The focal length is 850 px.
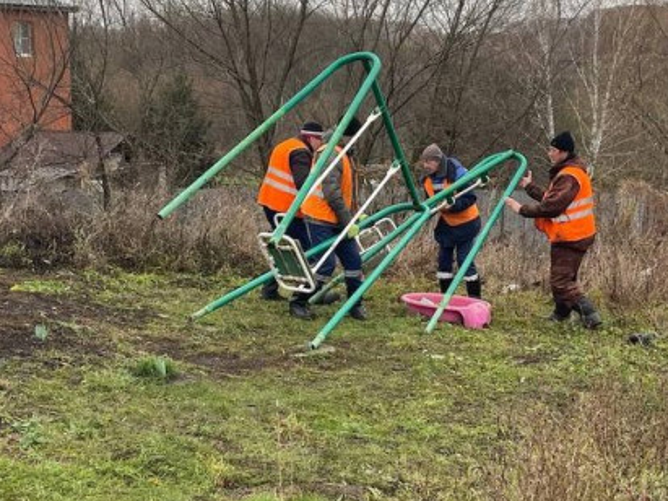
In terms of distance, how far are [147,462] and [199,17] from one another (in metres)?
11.9

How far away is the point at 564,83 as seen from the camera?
23885 mm

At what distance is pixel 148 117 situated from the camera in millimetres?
16582

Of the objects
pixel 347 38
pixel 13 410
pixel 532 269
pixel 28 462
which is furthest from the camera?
pixel 347 38

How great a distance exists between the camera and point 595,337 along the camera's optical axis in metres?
7.16

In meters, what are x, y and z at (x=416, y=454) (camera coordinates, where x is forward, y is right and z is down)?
(4.09, 0.39, 0.97)

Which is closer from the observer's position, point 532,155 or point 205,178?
point 205,178

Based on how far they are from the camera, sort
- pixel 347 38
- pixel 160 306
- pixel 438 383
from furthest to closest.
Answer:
pixel 347 38
pixel 160 306
pixel 438 383

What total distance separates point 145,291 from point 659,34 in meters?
15.7

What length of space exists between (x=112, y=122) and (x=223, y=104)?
2.07 m

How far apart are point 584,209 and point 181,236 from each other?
439 cm

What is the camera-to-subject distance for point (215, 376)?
5312mm

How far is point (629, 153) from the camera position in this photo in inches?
872

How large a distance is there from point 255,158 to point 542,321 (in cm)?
820

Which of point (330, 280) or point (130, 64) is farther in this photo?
point (130, 64)

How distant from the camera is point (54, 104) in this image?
600 inches

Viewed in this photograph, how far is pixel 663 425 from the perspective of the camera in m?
4.27

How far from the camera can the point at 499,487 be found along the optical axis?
3.37m

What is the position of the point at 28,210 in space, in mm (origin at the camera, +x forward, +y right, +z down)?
(9043, -3255, -425)

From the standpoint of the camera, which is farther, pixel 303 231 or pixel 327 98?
pixel 327 98

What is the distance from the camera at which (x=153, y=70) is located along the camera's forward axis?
16.2 metres

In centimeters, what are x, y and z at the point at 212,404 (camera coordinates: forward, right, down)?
(463, -66, 83)

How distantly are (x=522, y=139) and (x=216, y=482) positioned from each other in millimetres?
16549
